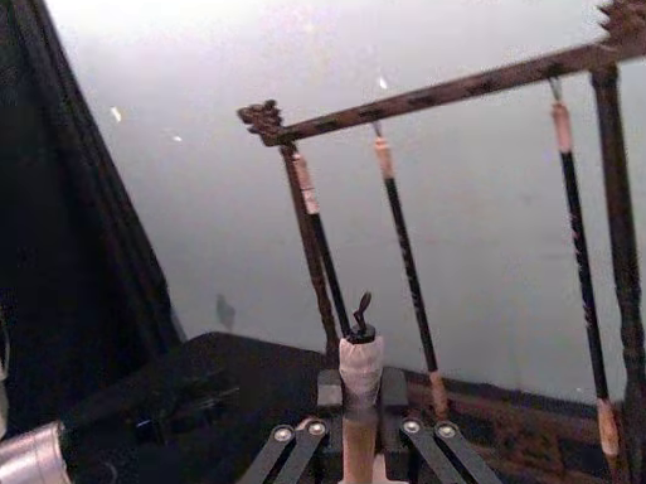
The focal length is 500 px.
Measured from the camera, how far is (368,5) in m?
0.50

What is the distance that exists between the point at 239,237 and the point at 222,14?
339 mm

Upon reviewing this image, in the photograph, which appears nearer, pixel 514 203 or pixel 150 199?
pixel 514 203

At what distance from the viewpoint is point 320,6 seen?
542 millimetres

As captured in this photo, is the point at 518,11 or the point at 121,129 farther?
the point at 121,129

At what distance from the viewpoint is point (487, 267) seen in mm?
524

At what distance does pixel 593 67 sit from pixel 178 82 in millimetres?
659

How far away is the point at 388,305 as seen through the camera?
2.126 ft

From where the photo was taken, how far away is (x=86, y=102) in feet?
3.25

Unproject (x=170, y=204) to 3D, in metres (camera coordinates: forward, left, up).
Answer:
(0.931, 0.284, 0.070)

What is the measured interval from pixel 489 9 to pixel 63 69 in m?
0.86

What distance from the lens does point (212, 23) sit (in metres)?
0.67

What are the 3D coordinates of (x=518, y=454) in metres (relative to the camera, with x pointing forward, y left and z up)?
(0.370, -0.146, -0.159)

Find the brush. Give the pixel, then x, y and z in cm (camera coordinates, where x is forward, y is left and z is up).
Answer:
[362,369], at (15.0, -1.2, -3.9)

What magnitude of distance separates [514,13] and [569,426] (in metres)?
0.33

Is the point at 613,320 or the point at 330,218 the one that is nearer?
the point at 613,320

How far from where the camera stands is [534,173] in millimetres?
451

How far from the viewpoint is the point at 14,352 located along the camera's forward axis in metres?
0.91
